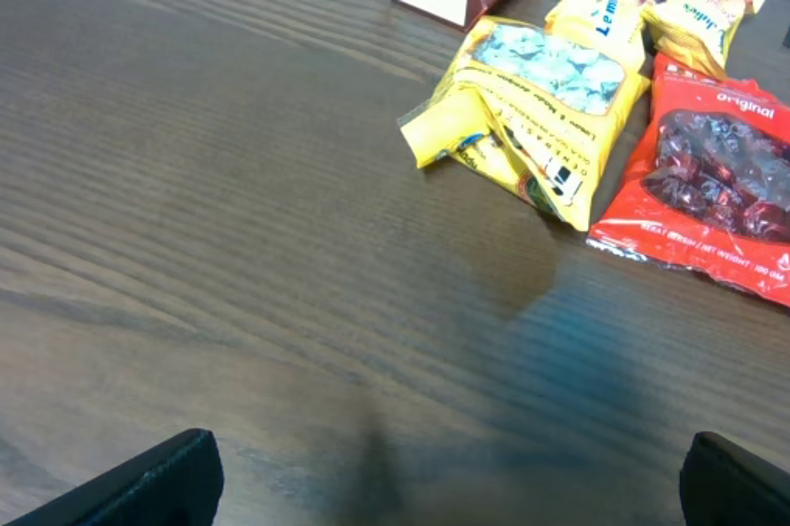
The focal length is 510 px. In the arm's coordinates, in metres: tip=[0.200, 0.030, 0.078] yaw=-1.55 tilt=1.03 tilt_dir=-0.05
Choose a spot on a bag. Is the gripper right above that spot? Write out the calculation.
Bag: pixel (717, 210)
Going straight down, the gripper lands at: (413, 520)
Offset right in the image ≈ 0.131 m
Offset up in the image ≈ 0.126 m
Image right, in the arm's axes = (cos(yaw), sin(yaw)) = (cos(-1.55), sin(-1.55)) = (0.021, -1.000)
Image up, in the arm's axes = (-sin(yaw), cos(yaw)) = (1.000, 0.021)
Move = offset right × image right + offset up × image up = 0.131 × (0.021, -1.000) + 0.126 × (1.000, 0.021) = (0.129, -0.128) m
Target = tip + move = (0.200, 0.030) + (0.129, -0.128) = (0.329, -0.098) m
Length of the move = √(0.129² + (-0.128)²) = 0.182 m
Lined up (within 0.02 m)? 0.182 ≥ 0.02, so no
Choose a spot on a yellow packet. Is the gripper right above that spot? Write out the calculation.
Yellow packet: pixel (525, 114)
Going straight down, the gripper lands at: (413, 520)
Offset right in the image ≈ 0.040 m
Offset up in the image ≈ 0.158 m
Image right, in the arm's axes = (cos(yaw), sin(yaw)) = (cos(-1.55), sin(-1.55)) = (0.021, -1.000)
Image up, in the arm's axes = (-sin(yaw), cos(yaw)) = (1.000, 0.021)
Move = offset right × image right + offset up × image up = 0.040 × (0.021, -1.000) + 0.158 × (1.000, 0.021) = (0.159, -0.037) m
Target = tip + move = (0.200, 0.030) + (0.159, -0.037) = (0.359, -0.007) m
Length of the move = √(0.159² + (-0.037)²) = 0.163 m
Lined up (within 0.02 m)? 0.163 ≥ 0.02, so no
